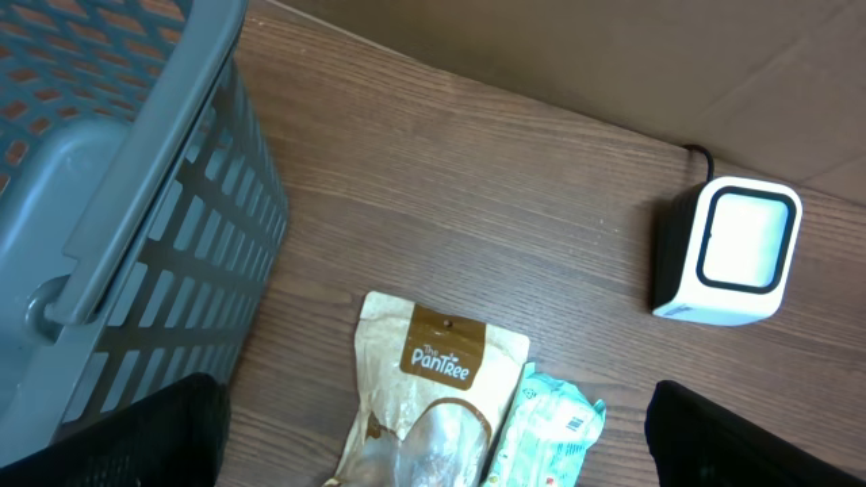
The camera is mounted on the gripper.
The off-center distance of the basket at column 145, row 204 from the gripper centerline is 89 millimeters to the left.
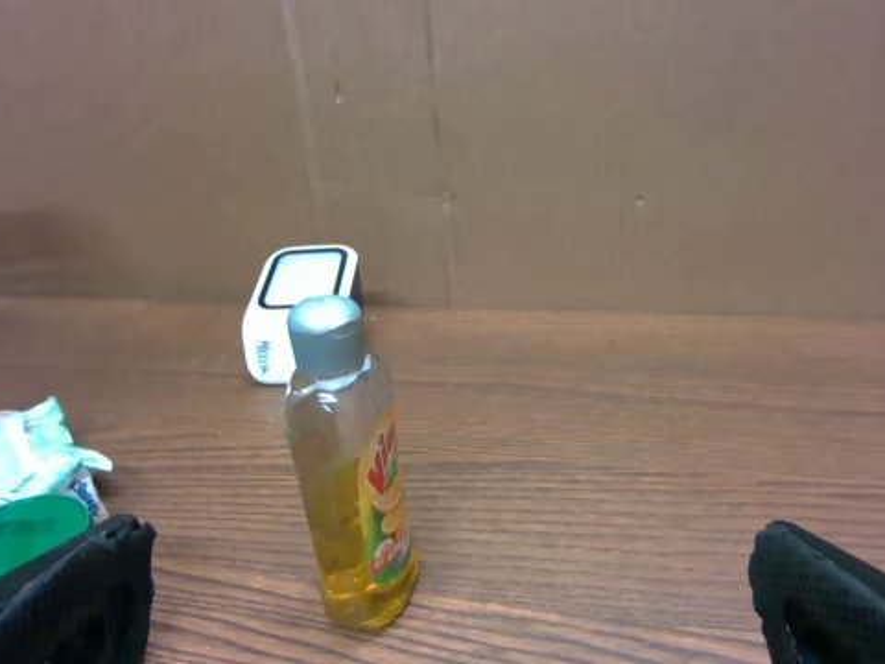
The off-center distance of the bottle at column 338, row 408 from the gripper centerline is 54 millimeters to the left.
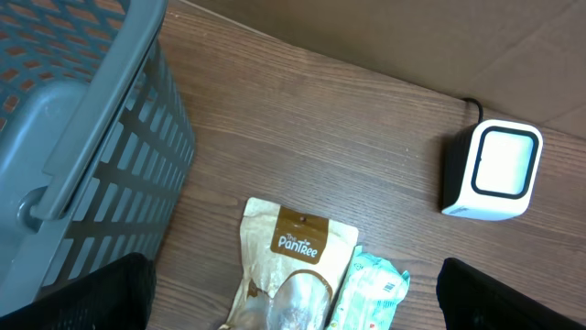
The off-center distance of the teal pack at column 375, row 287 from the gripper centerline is 103 millimeters to the right.
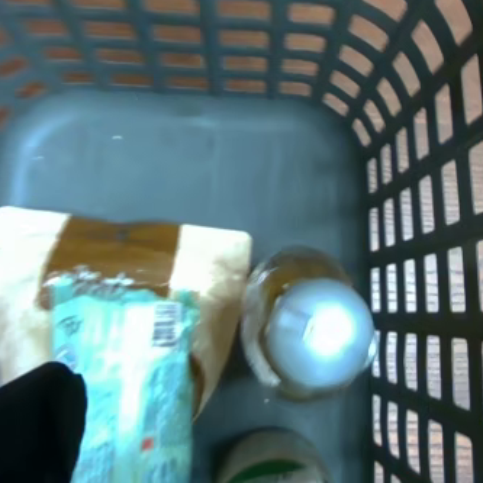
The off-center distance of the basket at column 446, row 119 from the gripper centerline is 66 millimeters to the right.
